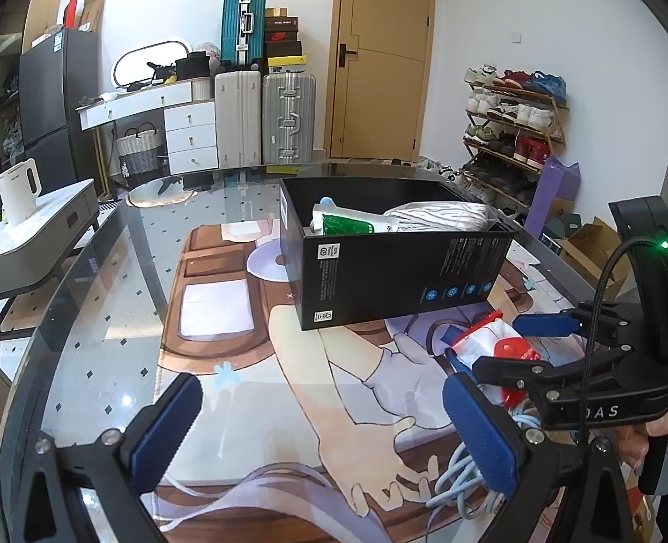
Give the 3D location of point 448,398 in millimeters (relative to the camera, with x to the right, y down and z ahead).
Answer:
(47, 51, 102)

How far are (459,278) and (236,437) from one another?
19.2 centimetres

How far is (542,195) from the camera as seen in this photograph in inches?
45.09

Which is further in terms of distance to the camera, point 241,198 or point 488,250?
point 241,198

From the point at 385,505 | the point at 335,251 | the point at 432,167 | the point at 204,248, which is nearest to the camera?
the point at 385,505

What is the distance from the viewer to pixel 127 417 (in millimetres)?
125

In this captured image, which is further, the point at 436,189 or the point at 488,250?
the point at 436,189

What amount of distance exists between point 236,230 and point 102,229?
229mm

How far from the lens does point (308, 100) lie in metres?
1.62

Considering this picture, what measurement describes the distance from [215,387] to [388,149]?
2705mm

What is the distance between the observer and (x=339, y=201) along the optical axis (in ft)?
0.89

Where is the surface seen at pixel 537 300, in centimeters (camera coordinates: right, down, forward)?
(22.2, 2.7, 25.6)

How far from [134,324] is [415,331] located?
223 millimetres

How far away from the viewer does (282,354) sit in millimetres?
181

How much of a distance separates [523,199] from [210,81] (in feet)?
6.57

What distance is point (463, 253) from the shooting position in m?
0.20

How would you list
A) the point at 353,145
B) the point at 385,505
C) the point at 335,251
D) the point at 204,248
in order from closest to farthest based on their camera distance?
the point at 385,505 < the point at 335,251 < the point at 204,248 < the point at 353,145

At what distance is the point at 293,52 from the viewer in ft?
4.96

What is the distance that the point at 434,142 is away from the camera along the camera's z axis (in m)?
2.32

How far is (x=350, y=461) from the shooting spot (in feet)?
0.41

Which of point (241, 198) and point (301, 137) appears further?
point (301, 137)

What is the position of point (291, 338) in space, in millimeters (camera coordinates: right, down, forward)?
(-29, 46, 192)

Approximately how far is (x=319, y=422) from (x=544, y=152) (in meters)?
1.65
